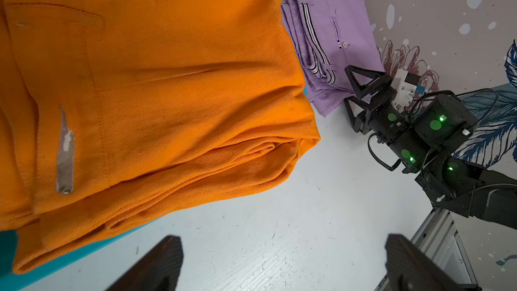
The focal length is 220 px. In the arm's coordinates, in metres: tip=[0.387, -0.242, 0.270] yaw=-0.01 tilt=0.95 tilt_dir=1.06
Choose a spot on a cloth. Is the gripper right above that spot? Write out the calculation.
Cloth: pixel (149, 110)
Spot straight below the gripper: (180, 214)
Offset right in the picture ≈ -0.058 m
Offset up in the picture ≈ 0.090 m
Picture right, in the arm's axes = (cos(yaw), sin(yaw)) = (cos(-0.01), sin(-0.01)) = (1.000, -0.010)
Picture up, in the arm's axes = (-sin(yaw), cos(yaw)) = (0.010, 1.000)
Move = offset right * picture right + offset up * picture up = -0.058 * (1.000, -0.010) + 0.090 * (0.010, 1.000) = (-0.057, 0.091) m
New position = tip + move = (0.387, -0.242) + (-0.057, 0.091) = (0.330, -0.151) m
Length of the move = sqrt((-0.057)^2 + 0.091^2) = 0.107 m
Lined up (within 0.02 m)? 0.107 >= 0.02, so no
